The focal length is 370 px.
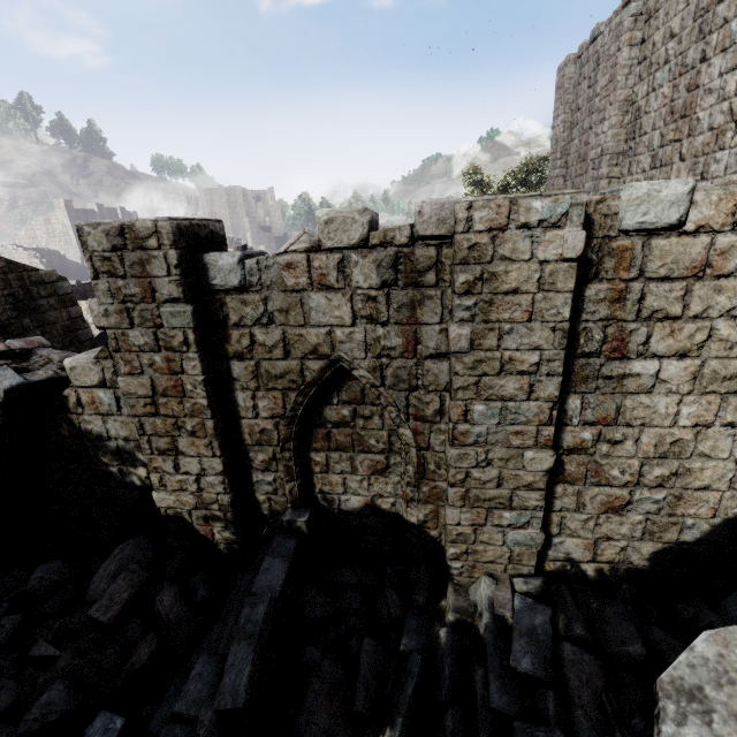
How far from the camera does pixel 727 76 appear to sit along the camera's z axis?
7379mm

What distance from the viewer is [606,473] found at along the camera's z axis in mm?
5133

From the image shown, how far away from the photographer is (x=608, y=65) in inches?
442

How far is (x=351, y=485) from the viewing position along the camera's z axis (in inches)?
241

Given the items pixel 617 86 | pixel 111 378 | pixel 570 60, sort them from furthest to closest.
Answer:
pixel 570 60
pixel 617 86
pixel 111 378

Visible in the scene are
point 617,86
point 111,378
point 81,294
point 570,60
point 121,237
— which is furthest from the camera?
point 81,294

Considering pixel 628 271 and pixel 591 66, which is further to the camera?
pixel 591 66

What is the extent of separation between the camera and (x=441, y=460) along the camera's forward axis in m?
5.41

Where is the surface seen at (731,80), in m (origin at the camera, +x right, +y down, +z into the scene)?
(7.17, -5.69, 7.27)

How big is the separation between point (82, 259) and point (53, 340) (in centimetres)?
4024

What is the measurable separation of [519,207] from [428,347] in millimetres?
1889

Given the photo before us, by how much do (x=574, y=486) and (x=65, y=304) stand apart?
56.6ft

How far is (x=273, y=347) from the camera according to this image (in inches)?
203

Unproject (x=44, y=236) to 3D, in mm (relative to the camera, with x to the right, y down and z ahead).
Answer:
(-38651, -15721, 43938)

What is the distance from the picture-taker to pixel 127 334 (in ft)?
16.4

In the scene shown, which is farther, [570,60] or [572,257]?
[570,60]

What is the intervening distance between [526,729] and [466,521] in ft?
7.05

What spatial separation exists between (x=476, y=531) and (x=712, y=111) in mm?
9924

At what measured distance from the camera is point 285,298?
488cm

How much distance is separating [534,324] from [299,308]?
2.91 metres

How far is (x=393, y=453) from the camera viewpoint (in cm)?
580

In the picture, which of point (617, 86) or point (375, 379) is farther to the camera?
point (617, 86)

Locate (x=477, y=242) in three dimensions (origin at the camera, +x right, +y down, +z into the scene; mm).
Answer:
(1185, -1373, 4012)
